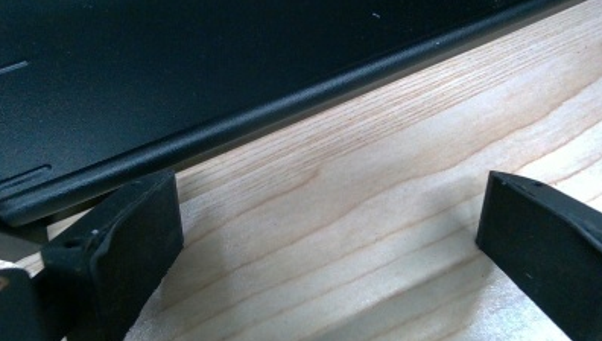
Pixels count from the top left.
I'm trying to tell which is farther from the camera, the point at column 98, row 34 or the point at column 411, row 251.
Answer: The farther one is the point at column 98, row 34.
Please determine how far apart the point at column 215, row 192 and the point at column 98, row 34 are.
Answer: 9.4 centimetres or so.
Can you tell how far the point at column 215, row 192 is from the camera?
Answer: Roughly 12.6 centimetres.
